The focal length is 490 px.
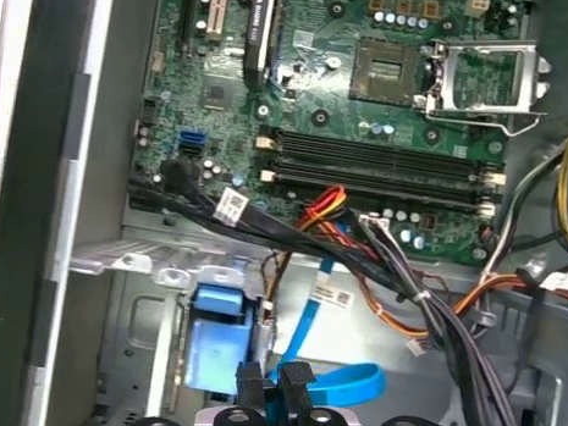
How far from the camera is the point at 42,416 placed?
0.171 meters

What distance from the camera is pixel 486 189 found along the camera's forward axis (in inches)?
12.60

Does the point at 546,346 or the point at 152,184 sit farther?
the point at 152,184

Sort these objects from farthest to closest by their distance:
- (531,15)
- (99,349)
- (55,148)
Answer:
(531,15)
(99,349)
(55,148)

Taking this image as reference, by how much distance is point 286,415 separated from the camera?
0.429 ft

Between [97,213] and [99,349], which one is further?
[99,349]

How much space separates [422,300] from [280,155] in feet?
0.413

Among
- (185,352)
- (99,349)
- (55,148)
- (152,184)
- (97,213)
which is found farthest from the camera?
(99,349)

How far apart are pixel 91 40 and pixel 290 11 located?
0.620ft

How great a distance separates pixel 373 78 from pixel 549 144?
5.09 inches

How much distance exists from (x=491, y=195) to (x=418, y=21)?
12.5 centimetres

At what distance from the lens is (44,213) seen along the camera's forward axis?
163 millimetres

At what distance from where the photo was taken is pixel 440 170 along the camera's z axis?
1.067 feet

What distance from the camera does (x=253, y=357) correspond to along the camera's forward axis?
7.69 inches

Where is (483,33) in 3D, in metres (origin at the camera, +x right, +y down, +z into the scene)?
(0.133, -0.121, 0.333)

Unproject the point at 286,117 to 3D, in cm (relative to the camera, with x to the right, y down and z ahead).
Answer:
(0.1, -6.4, 32.6)

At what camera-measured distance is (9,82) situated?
13.05 inches

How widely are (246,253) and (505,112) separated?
0.188 meters

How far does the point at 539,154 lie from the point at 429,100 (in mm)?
87

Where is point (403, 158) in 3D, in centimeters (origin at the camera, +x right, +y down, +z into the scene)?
(7.8, -3.6, 32.4)

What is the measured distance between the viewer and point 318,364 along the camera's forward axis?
1.118ft

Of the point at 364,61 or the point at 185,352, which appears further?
the point at 364,61

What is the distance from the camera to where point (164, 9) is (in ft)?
1.049
